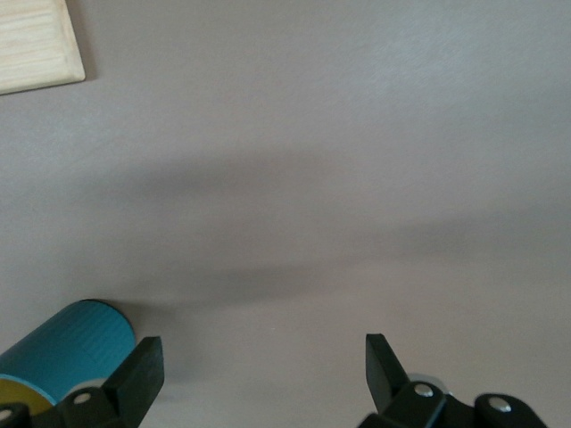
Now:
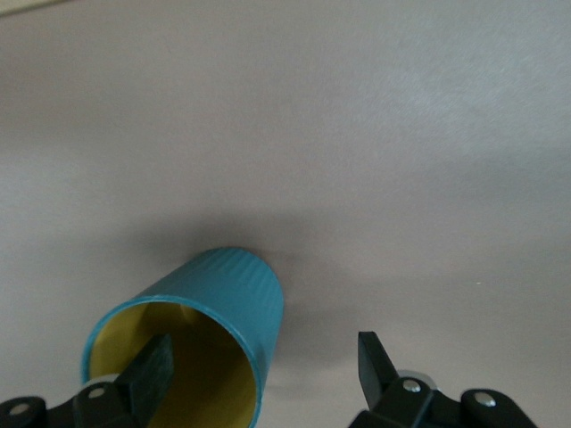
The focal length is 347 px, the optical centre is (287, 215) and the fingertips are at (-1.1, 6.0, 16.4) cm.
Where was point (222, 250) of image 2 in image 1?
[82, 305]
